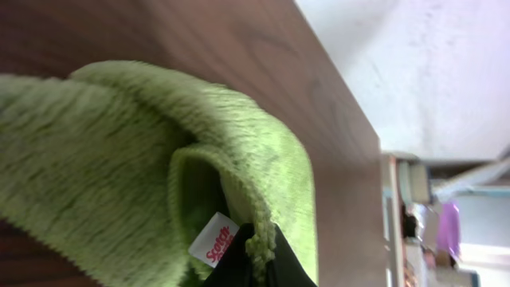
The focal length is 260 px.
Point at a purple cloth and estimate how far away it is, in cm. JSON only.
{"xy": [449, 234], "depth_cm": 135.5}
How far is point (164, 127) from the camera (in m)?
0.103
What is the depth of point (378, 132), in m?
0.803
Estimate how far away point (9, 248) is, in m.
0.078
